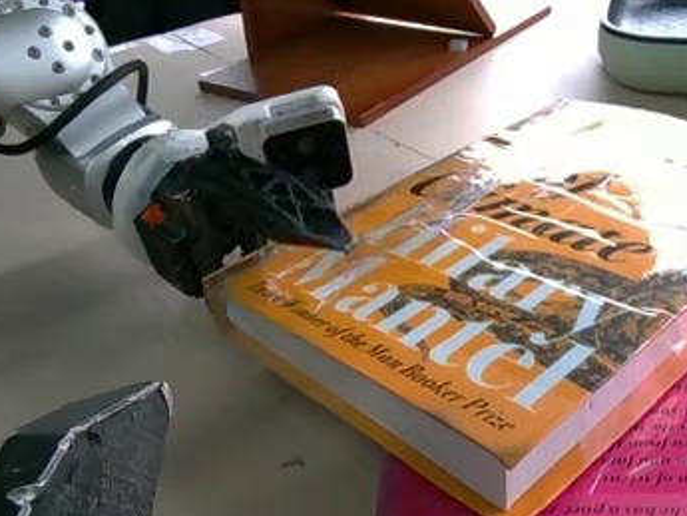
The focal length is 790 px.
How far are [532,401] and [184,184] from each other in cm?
16.6

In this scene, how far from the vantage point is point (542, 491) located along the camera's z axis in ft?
0.761

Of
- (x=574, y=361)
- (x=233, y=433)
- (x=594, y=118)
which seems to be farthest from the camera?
(x=594, y=118)

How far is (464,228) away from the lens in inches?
12.84

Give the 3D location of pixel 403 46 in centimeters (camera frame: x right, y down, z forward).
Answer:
(5.0, -17.5, 66.3)

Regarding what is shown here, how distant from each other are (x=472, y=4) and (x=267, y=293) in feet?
1.323

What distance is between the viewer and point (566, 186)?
13.61 inches

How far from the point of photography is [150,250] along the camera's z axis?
1.101ft

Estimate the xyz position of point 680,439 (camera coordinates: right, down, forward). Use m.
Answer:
(0.112, 0.060, 0.250)

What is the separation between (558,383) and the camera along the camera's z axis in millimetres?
239

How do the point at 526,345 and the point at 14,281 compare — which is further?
the point at 14,281

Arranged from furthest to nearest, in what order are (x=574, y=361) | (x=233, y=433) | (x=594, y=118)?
(x=594, y=118)
(x=233, y=433)
(x=574, y=361)

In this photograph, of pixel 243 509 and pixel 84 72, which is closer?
pixel 243 509

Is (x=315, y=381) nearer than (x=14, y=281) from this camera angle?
Yes

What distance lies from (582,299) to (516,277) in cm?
2.7

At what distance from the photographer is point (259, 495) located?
284 millimetres

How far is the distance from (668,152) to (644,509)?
7.57 inches

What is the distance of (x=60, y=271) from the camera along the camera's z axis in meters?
0.435

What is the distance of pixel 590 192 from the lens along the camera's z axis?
339mm

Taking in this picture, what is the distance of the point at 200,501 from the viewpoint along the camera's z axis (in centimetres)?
28.5

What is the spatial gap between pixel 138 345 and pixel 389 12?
0.447 metres

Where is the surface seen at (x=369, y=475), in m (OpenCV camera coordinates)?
(0.010, 0.081, 0.287)

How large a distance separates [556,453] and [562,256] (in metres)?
0.091
